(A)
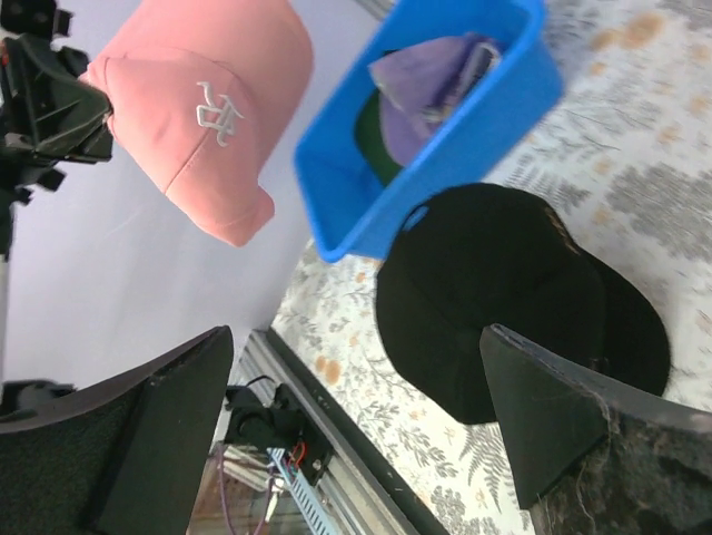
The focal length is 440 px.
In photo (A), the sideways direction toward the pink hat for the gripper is left.
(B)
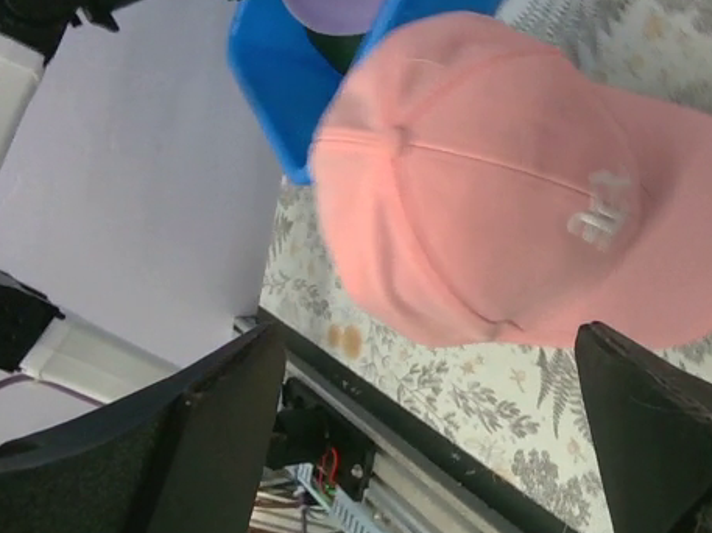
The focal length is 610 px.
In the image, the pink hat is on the right.
